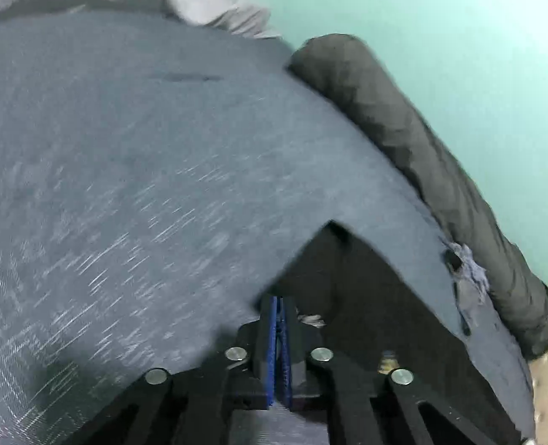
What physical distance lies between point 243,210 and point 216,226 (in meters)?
0.041

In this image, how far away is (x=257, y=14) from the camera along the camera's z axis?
31.00 inches

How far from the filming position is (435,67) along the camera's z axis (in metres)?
0.773

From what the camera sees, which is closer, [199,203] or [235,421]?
[235,421]

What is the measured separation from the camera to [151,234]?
0.163 m

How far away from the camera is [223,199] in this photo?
229mm

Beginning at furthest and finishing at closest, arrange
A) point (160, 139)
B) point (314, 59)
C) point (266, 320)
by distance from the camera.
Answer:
point (314, 59) > point (160, 139) > point (266, 320)

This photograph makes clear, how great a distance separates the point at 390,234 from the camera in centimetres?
42.9

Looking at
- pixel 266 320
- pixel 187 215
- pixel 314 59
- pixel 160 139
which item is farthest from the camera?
pixel 314 59

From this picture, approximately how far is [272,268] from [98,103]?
236 millimetres

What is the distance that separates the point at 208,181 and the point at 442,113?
1.047 m

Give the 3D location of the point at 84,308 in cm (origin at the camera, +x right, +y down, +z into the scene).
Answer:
(-10.4, 4.6, 10.8)

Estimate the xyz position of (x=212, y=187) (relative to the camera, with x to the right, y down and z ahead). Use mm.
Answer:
(-56, -32, 230)

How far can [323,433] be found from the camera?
5.72 inches

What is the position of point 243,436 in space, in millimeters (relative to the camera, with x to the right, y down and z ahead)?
(-19, 130, 117)

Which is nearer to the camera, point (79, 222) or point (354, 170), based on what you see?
point (79, 222)

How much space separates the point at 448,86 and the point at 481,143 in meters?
0.279

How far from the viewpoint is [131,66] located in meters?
0.264

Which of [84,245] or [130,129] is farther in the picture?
[130,129]

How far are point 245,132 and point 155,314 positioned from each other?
26.9 centimetres

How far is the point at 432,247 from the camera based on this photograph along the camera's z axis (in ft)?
1.843

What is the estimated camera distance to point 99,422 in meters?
0.038

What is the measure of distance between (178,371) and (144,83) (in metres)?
0.310
